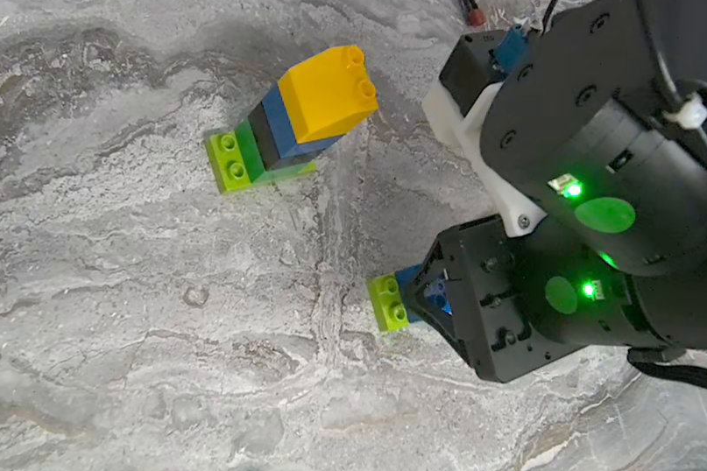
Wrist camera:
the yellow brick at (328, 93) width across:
4.0 centimeters.
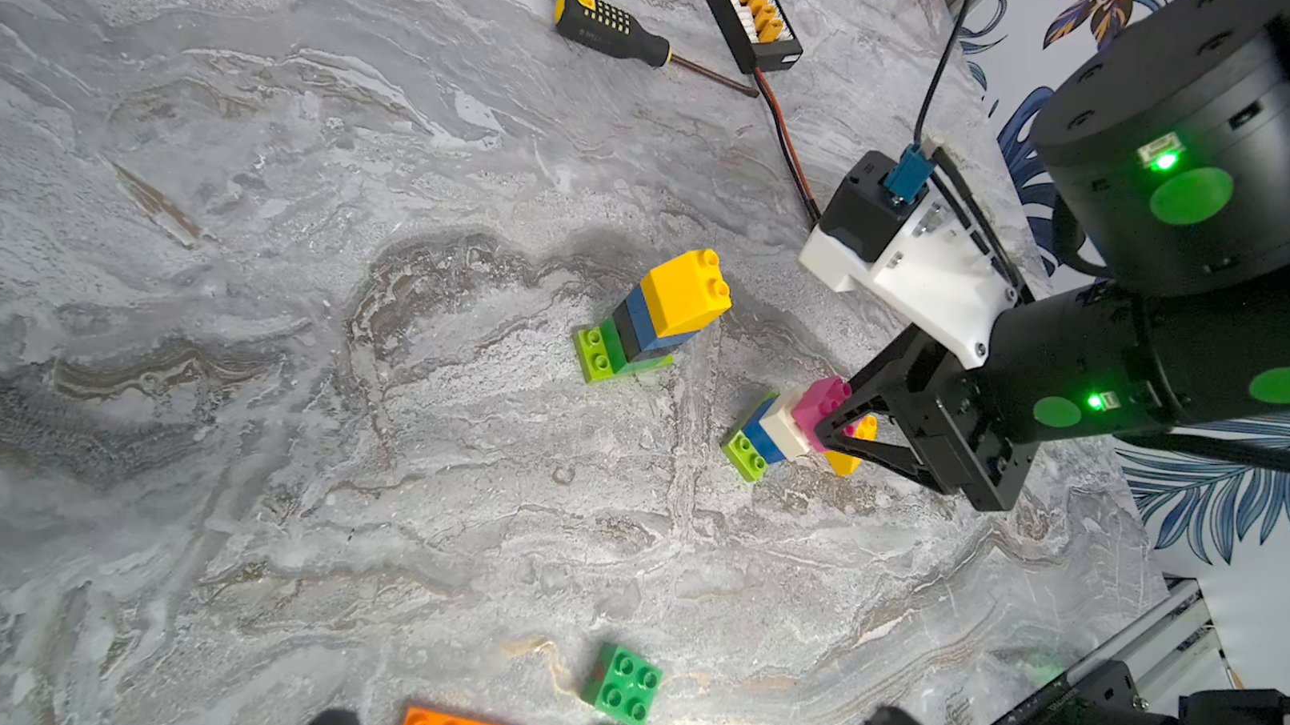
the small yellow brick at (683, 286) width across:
4.1 centimeters.
